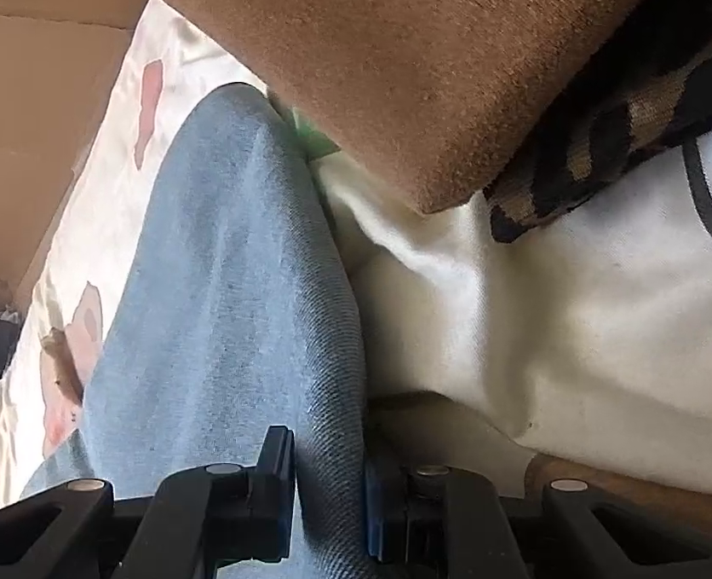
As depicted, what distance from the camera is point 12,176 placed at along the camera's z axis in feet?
2.026

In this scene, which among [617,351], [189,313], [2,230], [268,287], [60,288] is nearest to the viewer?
[617,351]

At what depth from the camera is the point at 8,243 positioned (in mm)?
736

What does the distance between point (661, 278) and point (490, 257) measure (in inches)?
1.47

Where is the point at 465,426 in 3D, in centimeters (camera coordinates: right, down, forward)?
(2.6, 3.2, 14.4)

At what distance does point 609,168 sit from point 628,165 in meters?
0.010

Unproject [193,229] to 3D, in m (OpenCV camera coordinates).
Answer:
(-0.057, -0.021, 0.216)

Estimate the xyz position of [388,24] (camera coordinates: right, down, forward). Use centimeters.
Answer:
(0.6, -4.8, 10.8)

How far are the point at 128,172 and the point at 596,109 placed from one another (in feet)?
1.178

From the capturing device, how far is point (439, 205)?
0.119 m

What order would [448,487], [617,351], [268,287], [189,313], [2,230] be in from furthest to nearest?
[2,230], [189,313], [268,287], [617,351], [448,487]

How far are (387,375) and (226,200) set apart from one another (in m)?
0.083

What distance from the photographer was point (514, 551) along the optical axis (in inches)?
2.84

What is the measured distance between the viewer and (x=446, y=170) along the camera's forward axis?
112 mm

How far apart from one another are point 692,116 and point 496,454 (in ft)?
0.274

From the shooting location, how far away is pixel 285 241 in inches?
6.39

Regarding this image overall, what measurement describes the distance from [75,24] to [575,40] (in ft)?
1.560

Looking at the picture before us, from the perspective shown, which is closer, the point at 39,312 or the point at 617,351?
the point at 617,351

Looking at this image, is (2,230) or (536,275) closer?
(536,275)

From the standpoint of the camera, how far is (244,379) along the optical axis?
170 millimetres

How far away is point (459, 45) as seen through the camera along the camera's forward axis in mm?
102

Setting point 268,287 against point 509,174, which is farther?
point 268,287

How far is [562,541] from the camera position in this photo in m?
0.077
